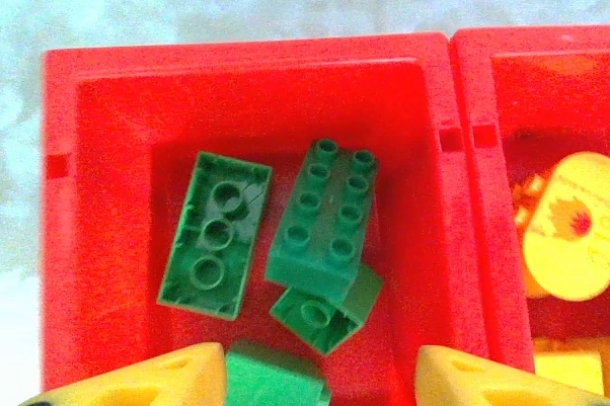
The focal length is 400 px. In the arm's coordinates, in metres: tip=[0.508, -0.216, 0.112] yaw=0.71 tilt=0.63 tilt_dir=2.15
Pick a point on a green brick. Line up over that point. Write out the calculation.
Green brick: pixel (278, 392)
Spot straight below the gripper: (303, 330)
Gap right in the picture: about -0.011 m
Gap up in the picture: about -0.020 m
Picture right, in the arm's axes = (cos(yaw), sin(yaw)) = (cos(0.71), sin(0.71)) = (0.758, 0.652)
Picture up, in the arm's axes = (-sin(yaw), cos(yaw)) = (-0.652, 0.758)
Move = gap right * picture right + gap up * picture up = -0.011 * (0.758, 0.652) + (-0.020) * (-0.652, 0.758) = (0.005, -0.022) m
New position = tip + move = (0.508, -0.216) + (0.005, -0.022) = (0.513, -0.238) m
Length of the move = sqrt(0.005^2 + (-0.022)^2) = 0.023 m
Lined up before moving (within 0.02 m)? 0.023 >= 0.02, so no
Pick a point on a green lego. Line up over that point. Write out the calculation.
Green lego: pixel (206, 275)
Spot straight below the gripper: (303, 330)
Gap right in the picture: about -0.040 m
Gap up in the picture: about 0.023 m
Picture right, in the arm's axes = (cos(yaw), sin(yaw)) = (cos(0.71), sin(0.71)) = (0.758, 0.652)
Picture up, in the arm's axes = (-sin(yaw), cos(yaw)) = (-0.652, 0.758)
Move = gap right * picture right + gap up * picture up = -0.040 * (0.758, 0.652) + 0.023 * (-0.652, 0.758) = (-0.045, -0.009) m
New position = tip + move = (0.508, -0.216) + (-0.045, -0.009) = (0.463, -0.225) m
Length of the move = sqrt((-0.045)^2 + (-0.009)^2) = 0.046 m
Lined up before moving (within 0.02 m)? 0.046 >= 0.02, so no
